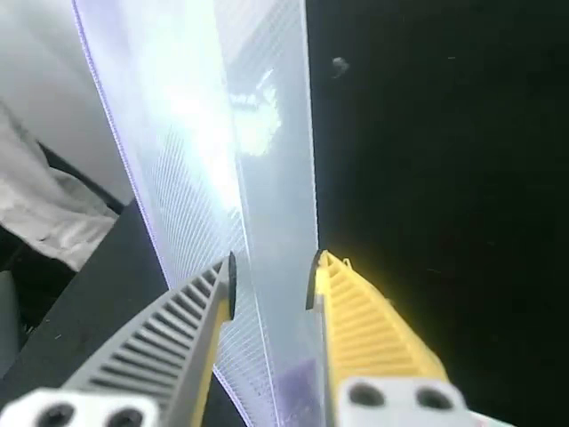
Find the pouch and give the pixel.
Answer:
(213, 132)

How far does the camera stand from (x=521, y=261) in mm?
190

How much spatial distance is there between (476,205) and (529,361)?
0.086 meters

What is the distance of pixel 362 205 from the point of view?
0.270 metres

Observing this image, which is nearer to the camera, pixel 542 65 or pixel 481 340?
pixel 481 340

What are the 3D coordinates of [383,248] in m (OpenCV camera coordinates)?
(0.064, 0.024, 0.239)

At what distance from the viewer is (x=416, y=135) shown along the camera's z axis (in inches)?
11.05

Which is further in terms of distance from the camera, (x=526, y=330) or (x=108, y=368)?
(x=526, y=330)

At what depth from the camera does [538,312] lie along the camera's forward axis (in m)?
0.174

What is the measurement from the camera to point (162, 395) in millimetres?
80

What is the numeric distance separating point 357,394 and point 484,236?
0.531 feet

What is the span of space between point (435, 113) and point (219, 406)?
0.774 ft

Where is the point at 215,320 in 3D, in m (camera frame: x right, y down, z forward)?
(-0.016, 0.031, 0.111)

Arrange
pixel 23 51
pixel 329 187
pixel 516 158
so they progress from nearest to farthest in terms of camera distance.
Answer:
pixel 516 158 → pixel 329 187 → pixel 23 51

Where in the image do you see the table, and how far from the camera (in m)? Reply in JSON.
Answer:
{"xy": [444, 132], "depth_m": 0.267}

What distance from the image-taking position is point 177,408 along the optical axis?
0.259 ft

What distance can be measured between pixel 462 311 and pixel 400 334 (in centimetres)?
11.4

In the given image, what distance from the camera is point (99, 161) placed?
5.042 ft

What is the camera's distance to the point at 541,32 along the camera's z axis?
27.2 centimetres
